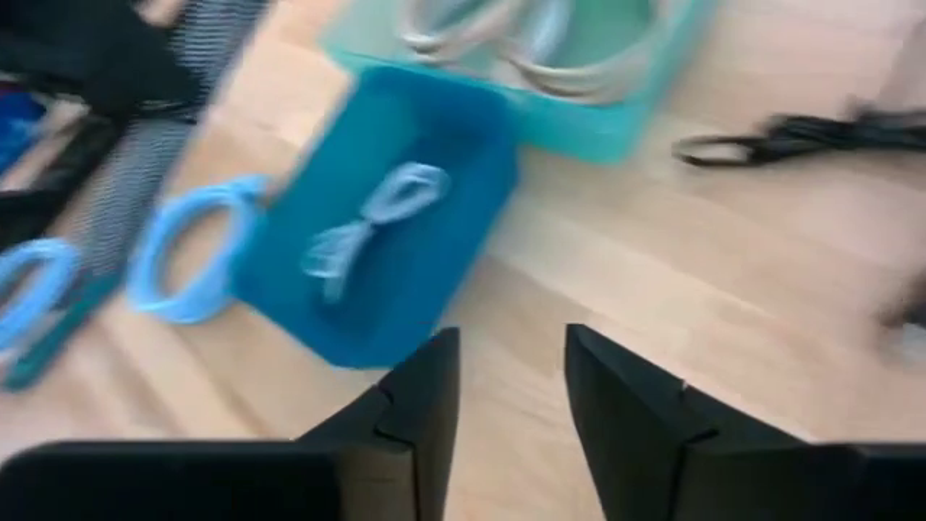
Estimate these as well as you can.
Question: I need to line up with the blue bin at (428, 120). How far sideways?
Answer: Left 0.037 m

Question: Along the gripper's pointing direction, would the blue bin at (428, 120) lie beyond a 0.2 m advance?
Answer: Yes

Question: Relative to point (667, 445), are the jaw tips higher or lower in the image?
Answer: Higher

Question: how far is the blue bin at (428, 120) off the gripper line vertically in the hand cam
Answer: Up 0.031 m

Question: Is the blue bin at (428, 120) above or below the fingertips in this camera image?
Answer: Above

